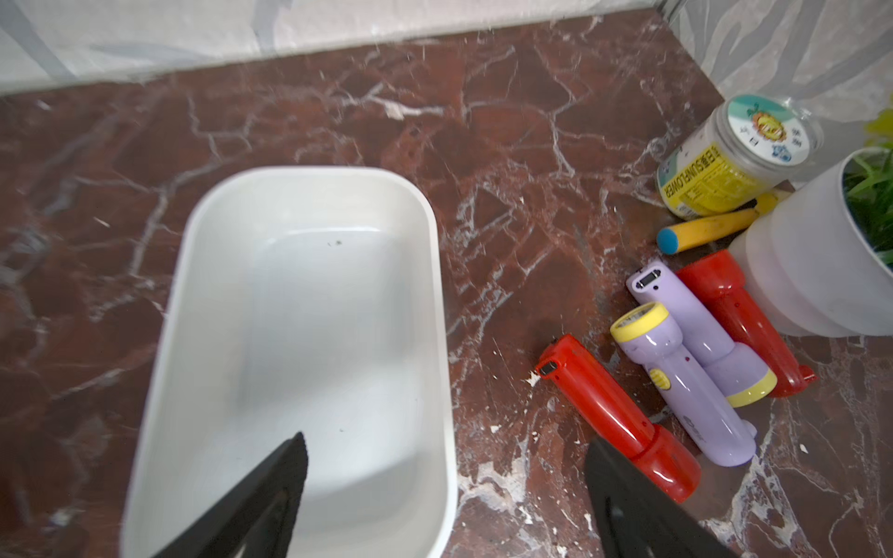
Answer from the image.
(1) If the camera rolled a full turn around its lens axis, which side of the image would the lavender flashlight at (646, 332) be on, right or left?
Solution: right
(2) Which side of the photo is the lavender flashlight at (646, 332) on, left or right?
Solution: right
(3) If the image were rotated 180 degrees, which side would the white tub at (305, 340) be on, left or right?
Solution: right
